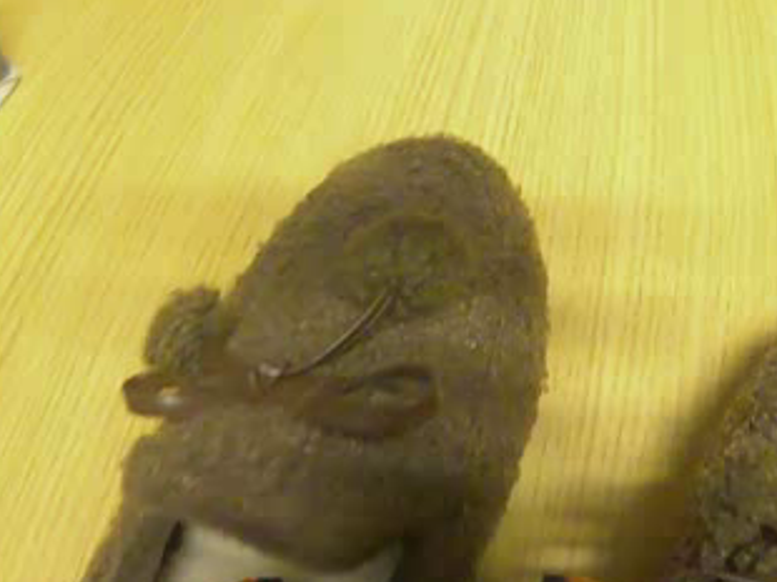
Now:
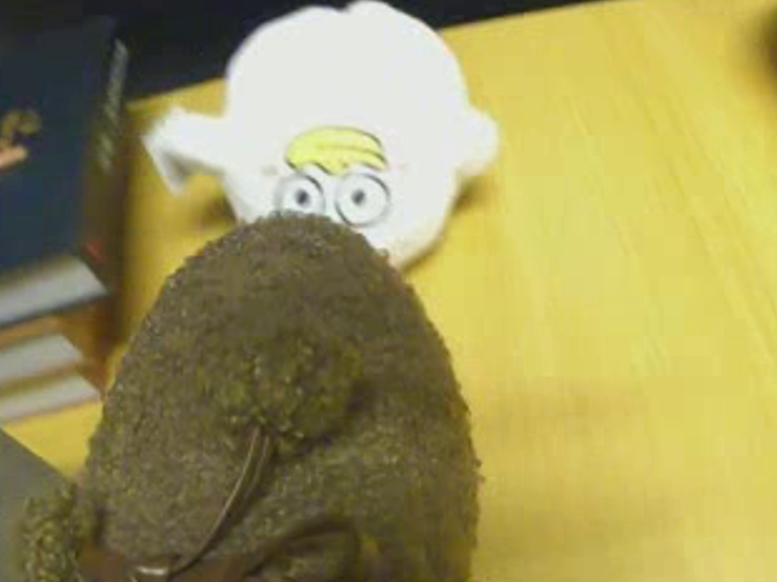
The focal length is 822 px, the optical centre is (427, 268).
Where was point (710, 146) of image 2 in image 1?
out of view
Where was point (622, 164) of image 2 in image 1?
out of view
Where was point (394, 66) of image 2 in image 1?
out of view
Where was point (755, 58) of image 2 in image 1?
out of view
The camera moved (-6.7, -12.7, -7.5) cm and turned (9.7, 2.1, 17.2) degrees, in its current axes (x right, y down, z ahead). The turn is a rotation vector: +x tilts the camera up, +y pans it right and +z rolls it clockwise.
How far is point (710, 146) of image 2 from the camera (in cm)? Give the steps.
Same point in image 1: out of view, so can't triangulate
Depth by eye: about 50.9 cm
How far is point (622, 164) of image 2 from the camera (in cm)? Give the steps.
Same point in image 1: out of view, so can't triangulate
Depth by eye: about 51.2 cm
